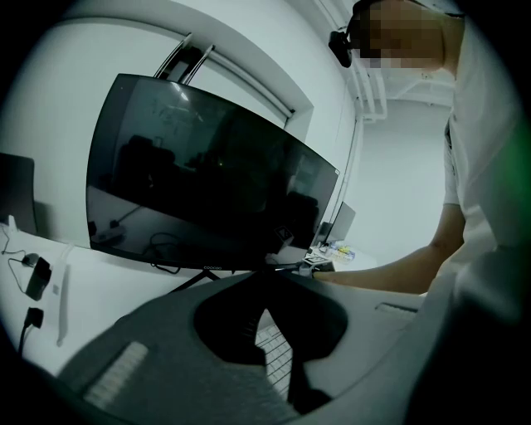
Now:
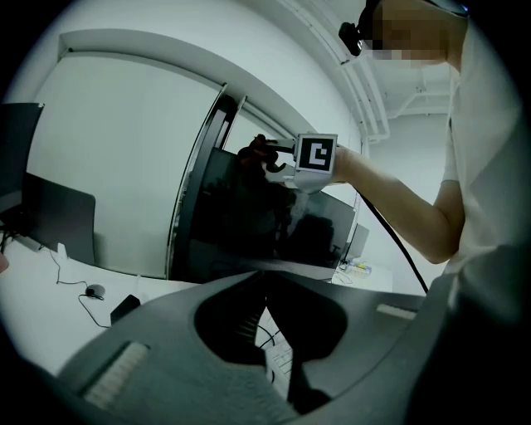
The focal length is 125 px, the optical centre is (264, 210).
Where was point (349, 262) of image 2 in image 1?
[331, 245]
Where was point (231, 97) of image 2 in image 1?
[198, 48]
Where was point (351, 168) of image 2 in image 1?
moved
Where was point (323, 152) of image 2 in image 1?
moved
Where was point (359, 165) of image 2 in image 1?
moved
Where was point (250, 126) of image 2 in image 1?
[216, 77]
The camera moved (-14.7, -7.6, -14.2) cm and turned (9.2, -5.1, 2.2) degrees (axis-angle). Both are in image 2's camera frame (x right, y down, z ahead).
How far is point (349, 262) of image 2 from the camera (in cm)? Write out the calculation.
Same point in image 1: (331, 245)
Lens distortion: too large to triangulate
Depth by eye ≈ 96.2 cm
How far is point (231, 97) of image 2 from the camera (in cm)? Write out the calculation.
Same point in image 1: (198, 48)
Lens distortion: too large to triangulate
Depth by eye ≈ 64.0 cm
